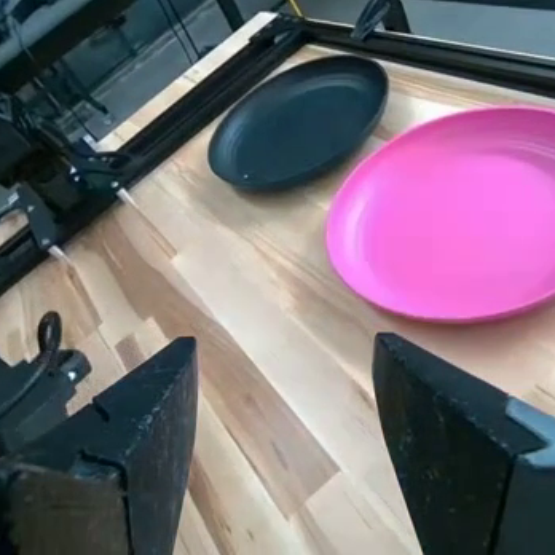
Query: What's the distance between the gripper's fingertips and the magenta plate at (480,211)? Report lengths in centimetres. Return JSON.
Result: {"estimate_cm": 32.1}
